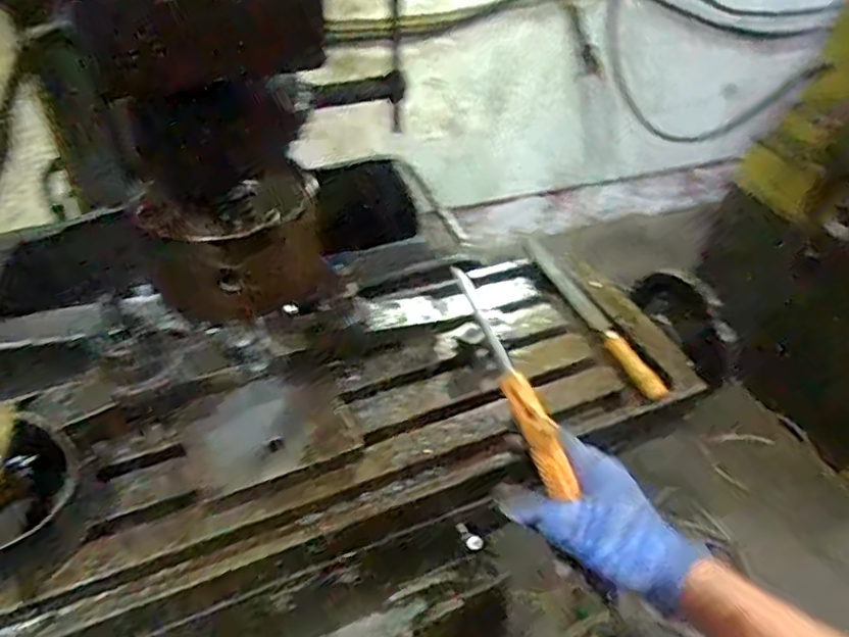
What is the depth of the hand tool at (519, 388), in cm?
42.3
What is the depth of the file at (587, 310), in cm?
69.2
